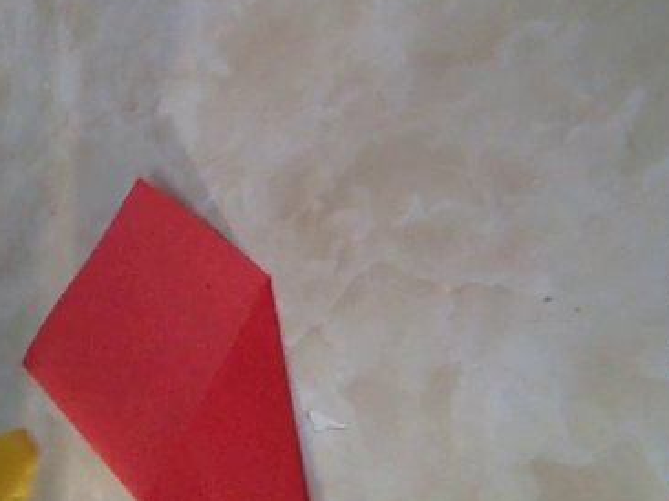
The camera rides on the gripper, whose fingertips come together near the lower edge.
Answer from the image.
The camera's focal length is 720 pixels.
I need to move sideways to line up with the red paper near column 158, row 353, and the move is 63 millimeters to the left.
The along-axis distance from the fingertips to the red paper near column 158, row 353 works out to 169 millimeters.
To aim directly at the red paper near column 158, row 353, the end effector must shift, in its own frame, down.
